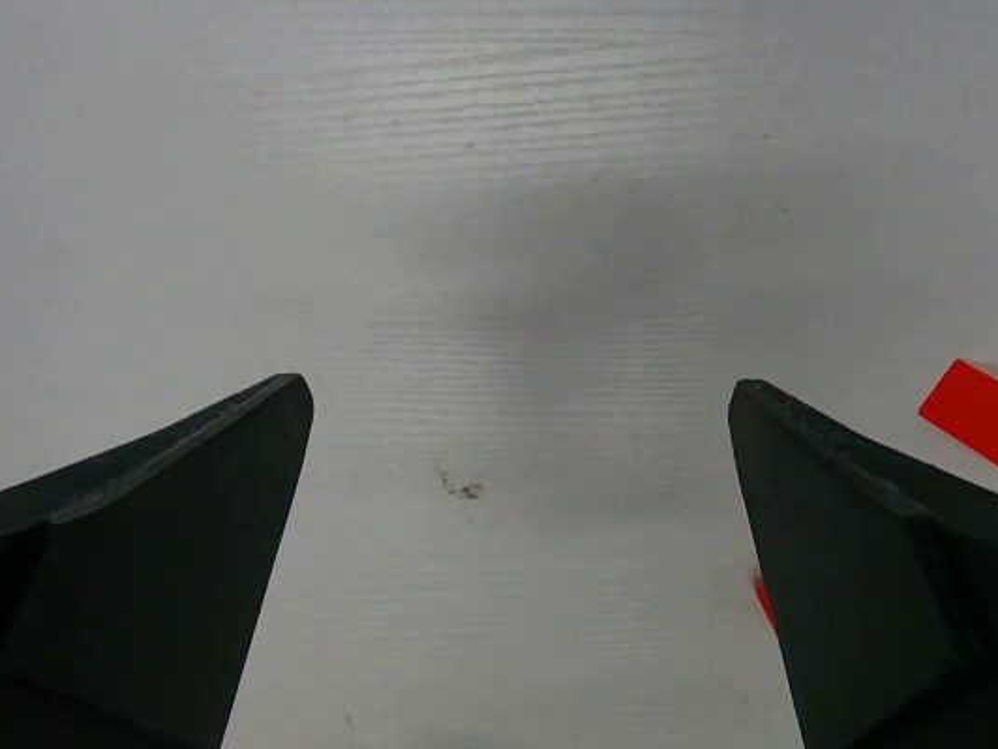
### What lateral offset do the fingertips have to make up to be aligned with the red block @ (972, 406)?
15.8 cm right

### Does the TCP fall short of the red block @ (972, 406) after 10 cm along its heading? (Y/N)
N

